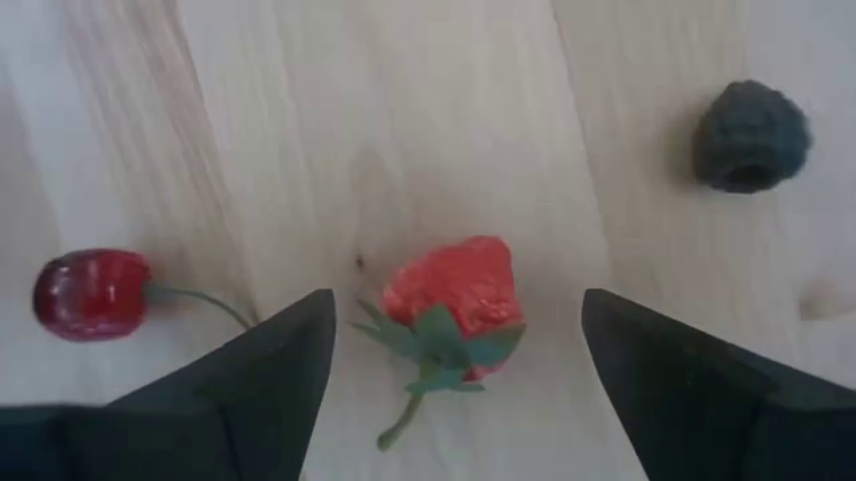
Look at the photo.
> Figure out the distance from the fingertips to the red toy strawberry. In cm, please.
2.2
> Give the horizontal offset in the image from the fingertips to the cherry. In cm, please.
8.7 left
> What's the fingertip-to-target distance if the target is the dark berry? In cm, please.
7.7
